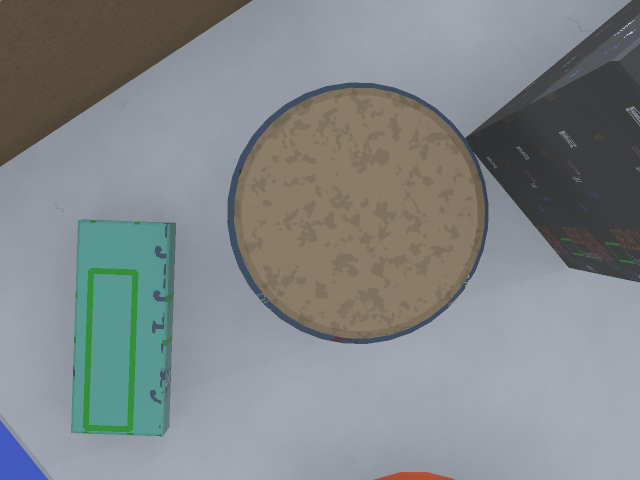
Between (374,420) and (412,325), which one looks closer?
(412,325)

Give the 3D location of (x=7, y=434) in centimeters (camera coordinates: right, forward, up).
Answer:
(-23.0, 123.2, -14.3)

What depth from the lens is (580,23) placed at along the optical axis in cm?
56.5

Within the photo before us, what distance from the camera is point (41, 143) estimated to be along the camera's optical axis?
56.6 cm

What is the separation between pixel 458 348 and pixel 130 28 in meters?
0.169

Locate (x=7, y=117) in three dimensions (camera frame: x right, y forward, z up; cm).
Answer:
(-9.0, 48.3, 3.5)

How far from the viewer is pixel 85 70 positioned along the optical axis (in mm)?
490

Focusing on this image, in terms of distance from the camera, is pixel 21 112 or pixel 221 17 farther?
pixel 221 17

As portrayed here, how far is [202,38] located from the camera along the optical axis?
22.25 inches

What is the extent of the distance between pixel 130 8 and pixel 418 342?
178 mm

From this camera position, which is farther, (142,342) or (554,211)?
(142,342)

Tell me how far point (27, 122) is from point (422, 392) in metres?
0.162

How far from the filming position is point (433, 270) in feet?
1.364

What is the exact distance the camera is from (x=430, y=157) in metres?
0.415

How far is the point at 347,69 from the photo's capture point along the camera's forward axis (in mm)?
565

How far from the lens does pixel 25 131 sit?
0.528m

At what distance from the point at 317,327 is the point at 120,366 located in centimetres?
14.2

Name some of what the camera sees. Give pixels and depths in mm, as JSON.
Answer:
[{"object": "jar", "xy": [357, 213], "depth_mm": 415}]
